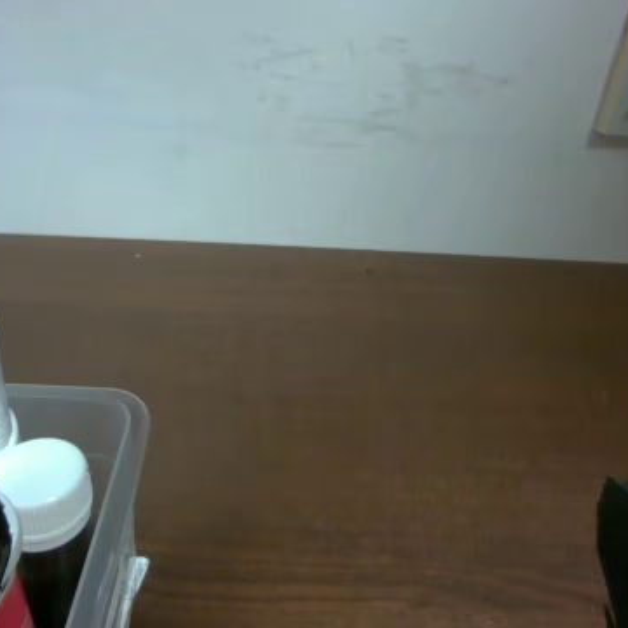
Sideways adjustment for the container at pixel (119, 471)?
A. right: 5.5 cm
B. left: 5.5 cm

B

Approach-axis distance from fingertips to the container at pixel (119, 471), please.
A. 5.4 cm
B. 3.6 cm
C. 2.4 cm
D. 8.1 cm

D

